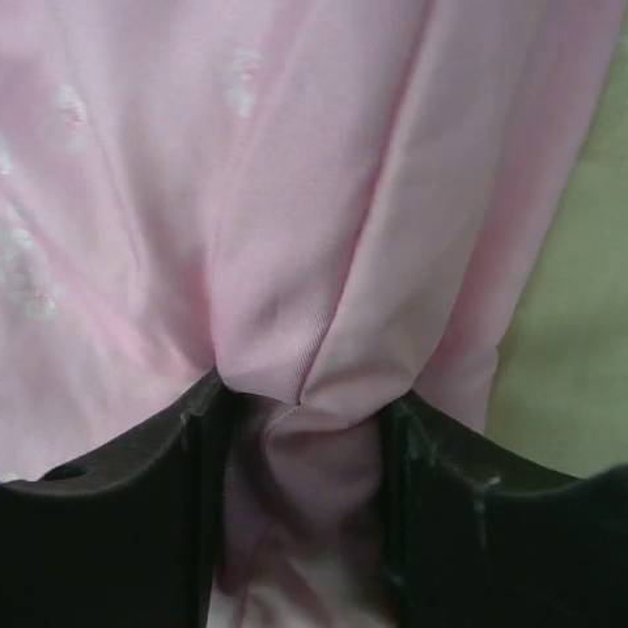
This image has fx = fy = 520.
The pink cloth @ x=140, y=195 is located 8 centimeters from the end effector's fingertips.
